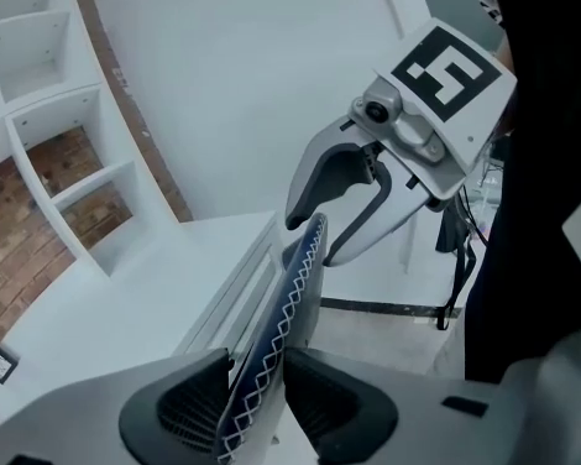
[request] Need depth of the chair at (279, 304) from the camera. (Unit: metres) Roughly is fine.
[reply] 0.11 m
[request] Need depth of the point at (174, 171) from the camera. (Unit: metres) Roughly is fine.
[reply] 0.82 m
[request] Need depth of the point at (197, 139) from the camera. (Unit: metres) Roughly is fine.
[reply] 0.70 m
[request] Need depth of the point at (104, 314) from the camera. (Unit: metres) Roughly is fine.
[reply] 0.24 m
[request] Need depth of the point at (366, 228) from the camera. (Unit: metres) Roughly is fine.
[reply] 0.14 m
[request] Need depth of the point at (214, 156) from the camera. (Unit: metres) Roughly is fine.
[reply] 0.73 m
